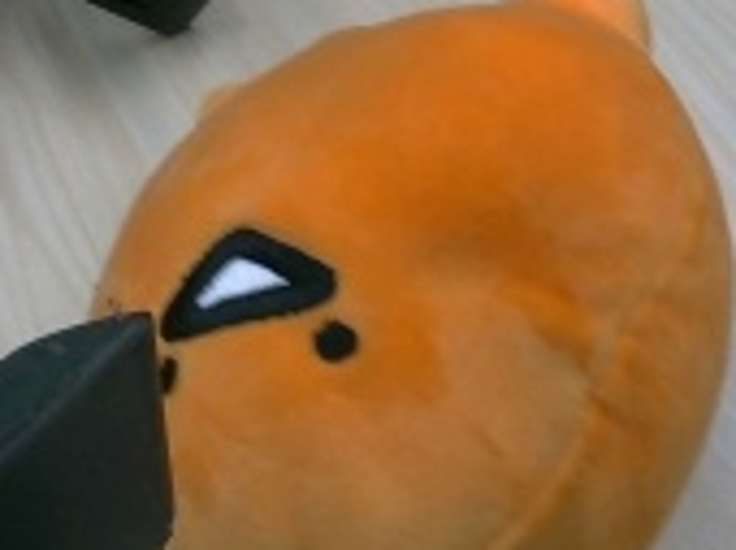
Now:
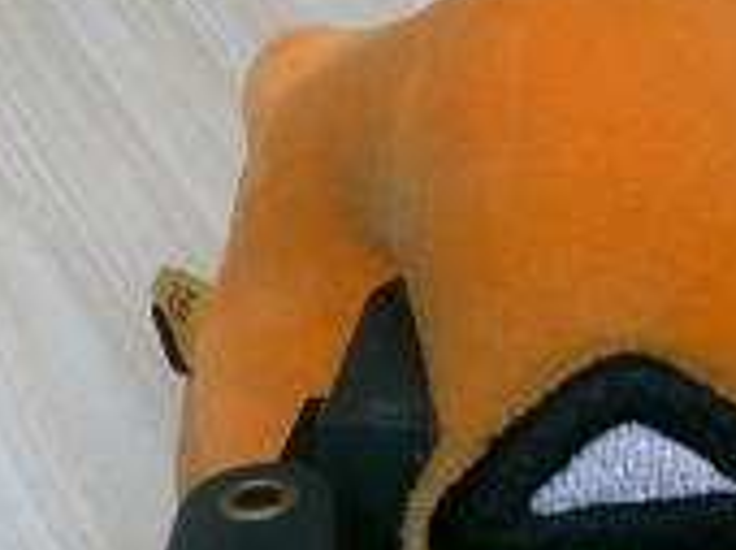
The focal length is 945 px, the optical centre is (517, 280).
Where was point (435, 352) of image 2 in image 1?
moved
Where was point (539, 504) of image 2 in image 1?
moved
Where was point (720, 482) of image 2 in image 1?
moved
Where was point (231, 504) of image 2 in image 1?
on the gripper
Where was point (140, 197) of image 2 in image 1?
hidden
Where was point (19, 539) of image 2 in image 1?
out of view
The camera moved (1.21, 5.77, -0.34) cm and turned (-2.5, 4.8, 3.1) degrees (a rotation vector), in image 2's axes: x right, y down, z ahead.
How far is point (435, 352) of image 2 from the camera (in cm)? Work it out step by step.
Match in image 1: it moved, so can't triangulate
Estimated depth ≈ 7.4 cm
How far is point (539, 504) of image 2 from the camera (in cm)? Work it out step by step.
Match in image 1: it moved, so can't triangulate
Estimated depth ≈ 6.6 cm
